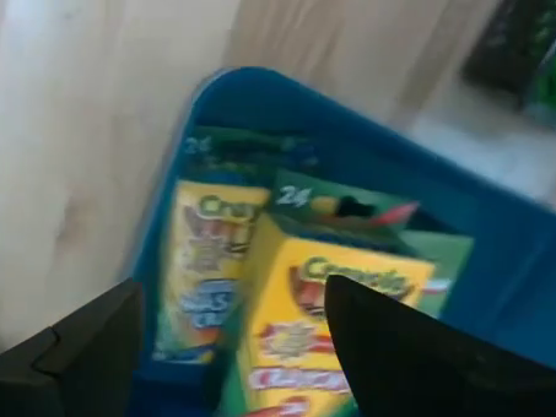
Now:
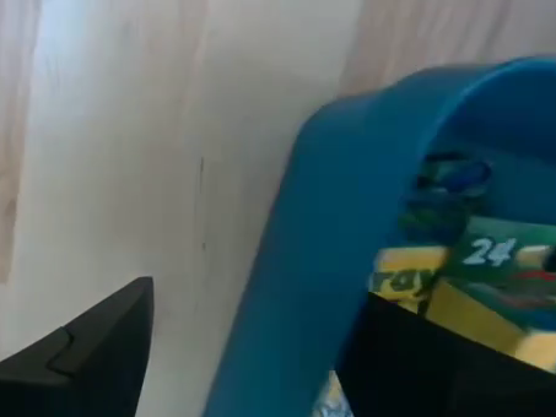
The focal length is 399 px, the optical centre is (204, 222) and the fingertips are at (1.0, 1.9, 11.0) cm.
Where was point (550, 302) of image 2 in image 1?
[320, 229]
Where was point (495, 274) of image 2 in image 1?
[296, 211]
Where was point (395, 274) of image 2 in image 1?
[233, 204]
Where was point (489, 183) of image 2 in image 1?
[318, 156]
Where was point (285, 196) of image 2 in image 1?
[171, 142]
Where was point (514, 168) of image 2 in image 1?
[339, 148]
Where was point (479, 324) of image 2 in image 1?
[271, 237]
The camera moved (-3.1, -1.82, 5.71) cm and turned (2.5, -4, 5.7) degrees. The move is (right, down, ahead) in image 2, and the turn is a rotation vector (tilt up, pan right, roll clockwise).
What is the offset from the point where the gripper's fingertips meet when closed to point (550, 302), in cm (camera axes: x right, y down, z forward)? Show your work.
Same point in image 1: (320, 229)
Lens distortion: small
With the camera's turn undone = (320, 229) rotated by (-2.5, 4, -5.7) degrees = (352, 234)
Shift in x = 352 - 550 = -198 px
Pixels from centre = 352 - 204 = 148 px
Depth = (focal length * move right - pixels from centre * move ahead) / shift = (399 * (-3.1) - 148 * 5.71) / (-198) = (-1236.9 - 845.08) / (-198) = -2081.98 / (-198) = 10.5 cm
Right of the camera ≈ 9.3 cm
Down from the camera ≈ 2.1 cm
From the fingertips = (right, down, depth) - fingertips = (9.3, 2.1, 10.5) - (1.0, 1.9, 11.0) = (8.3, 0.2, -0.5) cm
Between the fingers? no
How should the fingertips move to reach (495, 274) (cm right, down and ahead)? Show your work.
Same point in image 1: (296, 211)
Lens distortion: small
With the camera's turn undone = (296, 211) rotated by (-2.5, 4, -5.7) degrees = (325, 218)
Shift in x = 325 - 495 = -170 px
Pixels from centre = 325 - 204 = 121 px
Depth = (focal length * move right - pixels from centre * move ahead) / shift = (399 * (-3.1) - 121 * 5.71) / (-170) = (-1236.9 - 690.91) / (-170) = -1927.81 / (-170) = 11.3 cm
Right of the camera = (x - centre x) * depth / focal length = (495 - 204) * 11.3 / 399 = 8.2 cm
Down from the camera = (y - centre y) * depth / focal length = (274 - 222) * 11.3 / 399 = 1.5 cm
From the fingertips = (right, down, depth) - fingertips = (8.2, 1.5, 11.3) - (1.0, 1.9, 11.0) = (7.2, -0.4, 0.3) cm
Between the fingers? no
